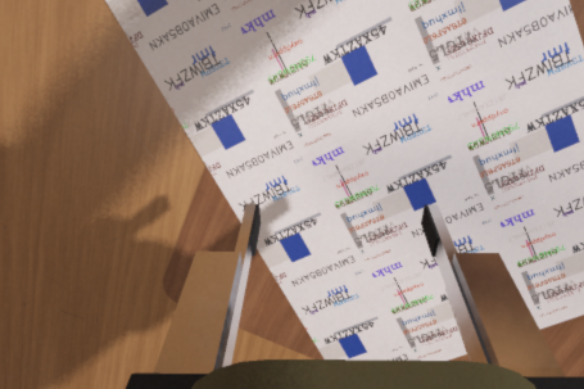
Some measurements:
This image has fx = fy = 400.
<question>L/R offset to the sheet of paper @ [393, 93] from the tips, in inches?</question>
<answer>right 1.3 inches</answer>
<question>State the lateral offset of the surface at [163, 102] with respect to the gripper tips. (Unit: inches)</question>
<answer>left 3.8 inches</answer>
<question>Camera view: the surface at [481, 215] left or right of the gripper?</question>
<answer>right</answer>
